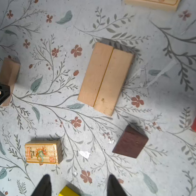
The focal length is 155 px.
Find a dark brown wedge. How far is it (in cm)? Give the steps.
Location: (130, 142)
Opposite edges: (124, 155), (138, 131)
Span in pixels = sqrt((138 - 124)^2 + (155 - 131)^2) = 28 px
Real span: about 3.2 cm
Distance = focal length * real span / span in pixels = 155 * 3.2 / 28 = 17.7 cm
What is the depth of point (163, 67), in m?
0.179
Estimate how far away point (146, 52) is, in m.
0.186
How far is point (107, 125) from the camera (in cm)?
20.7
